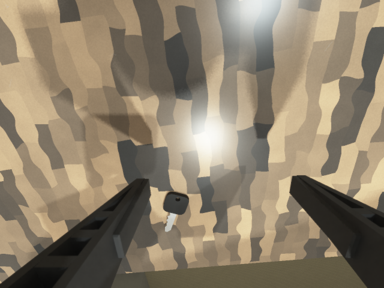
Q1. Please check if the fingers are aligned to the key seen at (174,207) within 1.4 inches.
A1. no

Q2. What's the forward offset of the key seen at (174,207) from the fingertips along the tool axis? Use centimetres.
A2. roughly 3.8 centimetres

